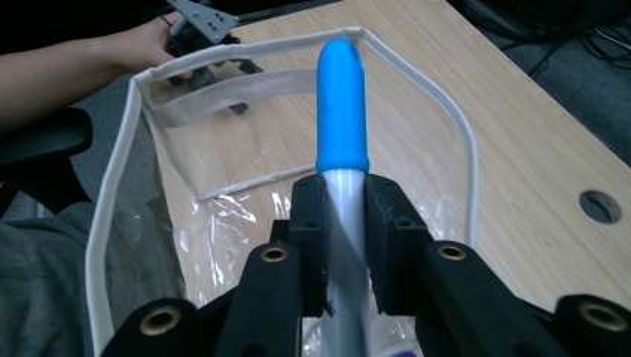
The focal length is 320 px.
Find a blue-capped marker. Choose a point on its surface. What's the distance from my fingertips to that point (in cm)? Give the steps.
Where the fingertips would meet: at (340, 197), depth ~ 11.2 cm
Blue-capped marker: at (343, 146), depth ~ 12.1 cm
Ahead = object depth - fingertip depth = 12.1 - 11.2 = 0.9 cm
Right of the fingertips ~ 0.2 cm
Down from the fingertips ~ -1.8 cm
Straight-line distance = sqrt(ahead**2 + right**2 + down**2) = sqrt(0.9**2 + 0.2**2 + (-1.8)**2) = 2.0 cm
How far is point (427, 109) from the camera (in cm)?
50.1
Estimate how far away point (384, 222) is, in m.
0.082
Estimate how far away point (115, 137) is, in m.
1.288
